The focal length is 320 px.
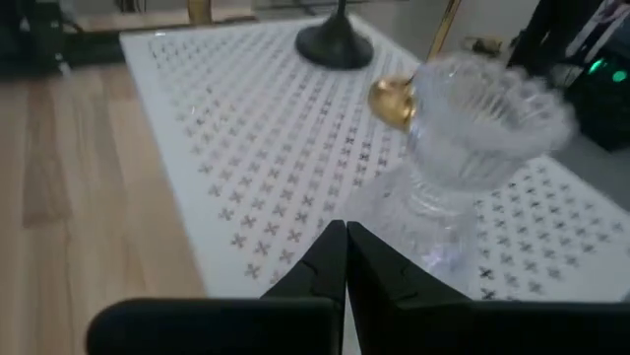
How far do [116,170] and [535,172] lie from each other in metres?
0.391

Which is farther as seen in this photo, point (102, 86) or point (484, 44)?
point (484, 44)

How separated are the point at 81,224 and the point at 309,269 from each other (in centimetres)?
32.6

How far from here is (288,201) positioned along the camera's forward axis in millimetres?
162

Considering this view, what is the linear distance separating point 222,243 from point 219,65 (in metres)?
0.154

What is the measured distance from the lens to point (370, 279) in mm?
70

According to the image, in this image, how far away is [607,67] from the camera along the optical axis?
1.955 m

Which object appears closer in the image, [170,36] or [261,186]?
[261,186]

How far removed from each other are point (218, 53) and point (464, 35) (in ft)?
10.381

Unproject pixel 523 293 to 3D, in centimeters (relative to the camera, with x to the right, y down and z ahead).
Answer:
(9.4, 5.1, 14.5)

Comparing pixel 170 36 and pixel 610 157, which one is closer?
pixel 170 36

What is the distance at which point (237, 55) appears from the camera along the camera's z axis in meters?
0.255

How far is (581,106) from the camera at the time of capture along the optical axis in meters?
2.083

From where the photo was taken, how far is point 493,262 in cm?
15.4

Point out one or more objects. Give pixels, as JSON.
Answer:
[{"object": "ribbed glass cup", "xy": [472, 148]}]

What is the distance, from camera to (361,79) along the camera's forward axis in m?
0.255

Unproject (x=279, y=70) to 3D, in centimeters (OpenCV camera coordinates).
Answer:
(-2.8, -8.4, 24.8)

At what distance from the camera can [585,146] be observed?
1909mm
